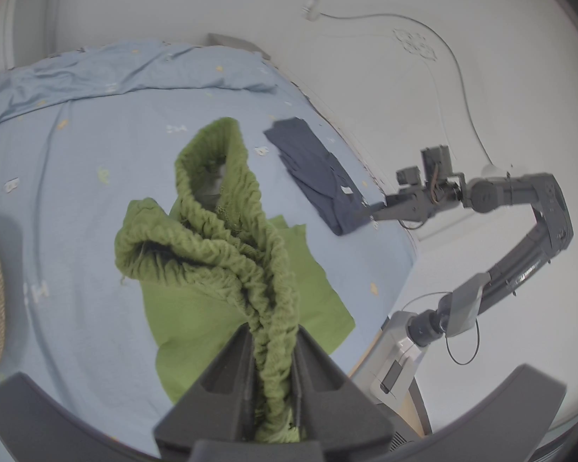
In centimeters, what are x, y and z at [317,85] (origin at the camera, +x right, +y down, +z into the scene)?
(16.9, -78.5, 82.8)

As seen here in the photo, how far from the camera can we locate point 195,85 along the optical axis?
0.46 metres

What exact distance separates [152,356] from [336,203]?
1.708 feet

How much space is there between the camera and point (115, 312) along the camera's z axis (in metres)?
0.17

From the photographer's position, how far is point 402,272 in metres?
0.58

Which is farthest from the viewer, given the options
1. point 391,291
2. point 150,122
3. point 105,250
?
point 391,291

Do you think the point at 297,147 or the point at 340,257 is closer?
the point at 340,257

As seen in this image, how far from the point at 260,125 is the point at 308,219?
344 millimetres

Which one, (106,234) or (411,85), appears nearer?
(106,234)

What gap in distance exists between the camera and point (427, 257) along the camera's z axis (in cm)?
67.8

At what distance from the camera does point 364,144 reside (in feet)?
2.58

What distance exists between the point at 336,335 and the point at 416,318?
0.853 feet

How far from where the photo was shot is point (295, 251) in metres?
0.37

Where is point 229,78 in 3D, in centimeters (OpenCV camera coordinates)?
(-20.4, -55.5, 52.0)

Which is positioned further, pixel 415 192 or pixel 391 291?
pixel 391 291

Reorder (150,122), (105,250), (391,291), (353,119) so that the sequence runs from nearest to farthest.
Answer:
(105,250)
(150,122)
(391,291)
(353,119)

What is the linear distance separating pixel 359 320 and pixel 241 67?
93.1cm

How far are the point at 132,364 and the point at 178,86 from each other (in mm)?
705

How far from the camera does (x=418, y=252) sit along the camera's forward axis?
2.303 feet

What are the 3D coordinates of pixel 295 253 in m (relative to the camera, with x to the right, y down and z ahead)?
(0.013, 0.044, 0.365)

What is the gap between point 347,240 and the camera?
48.8cm

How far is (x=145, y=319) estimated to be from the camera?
0.19 m

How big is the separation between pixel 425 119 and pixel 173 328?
97.1 cm
